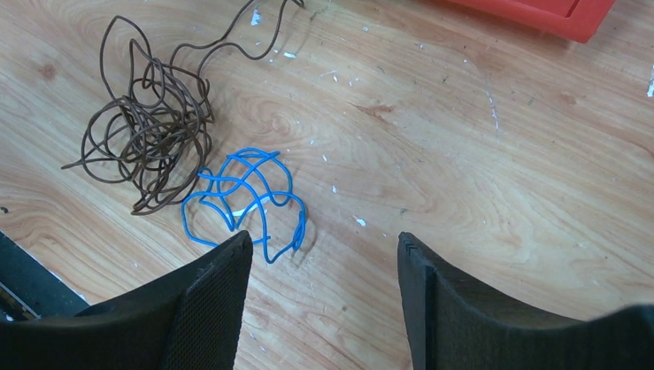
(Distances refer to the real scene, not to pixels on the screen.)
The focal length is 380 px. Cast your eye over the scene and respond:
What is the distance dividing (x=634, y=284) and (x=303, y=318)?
17.7 cm

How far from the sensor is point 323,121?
246 millimetres

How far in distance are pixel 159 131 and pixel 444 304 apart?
240 mm

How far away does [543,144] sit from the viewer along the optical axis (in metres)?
0.214

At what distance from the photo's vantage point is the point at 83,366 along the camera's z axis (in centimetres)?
5.4

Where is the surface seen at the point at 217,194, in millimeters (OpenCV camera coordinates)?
(-70, 6, 246)

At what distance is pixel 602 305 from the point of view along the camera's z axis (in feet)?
0.620

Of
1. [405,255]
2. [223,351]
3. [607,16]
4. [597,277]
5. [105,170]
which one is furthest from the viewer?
[105,170]

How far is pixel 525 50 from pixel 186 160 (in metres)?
0.229

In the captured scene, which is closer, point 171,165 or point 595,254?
point 595,254

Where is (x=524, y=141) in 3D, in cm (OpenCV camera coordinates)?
(11.5, -2.5, 21.7)

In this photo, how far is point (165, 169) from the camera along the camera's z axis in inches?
10.05

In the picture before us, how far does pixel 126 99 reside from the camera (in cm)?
24.4

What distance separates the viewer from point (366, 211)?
22.7 centimetres

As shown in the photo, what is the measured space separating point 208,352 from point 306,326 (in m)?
0.125

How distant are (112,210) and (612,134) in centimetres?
31.7

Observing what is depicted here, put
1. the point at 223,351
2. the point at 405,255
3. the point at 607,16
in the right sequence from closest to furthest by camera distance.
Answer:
the point at 223,351
the point at 405,255
the point at 607,16

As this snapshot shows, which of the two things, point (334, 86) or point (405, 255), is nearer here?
point (405, 255)

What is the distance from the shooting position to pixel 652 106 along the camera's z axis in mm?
206

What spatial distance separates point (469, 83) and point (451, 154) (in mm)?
47

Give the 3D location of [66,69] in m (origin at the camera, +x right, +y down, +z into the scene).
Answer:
(-0.203, -0.090, 0.303)

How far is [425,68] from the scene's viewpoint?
0.240 metres

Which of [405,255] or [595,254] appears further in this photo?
[595,254]
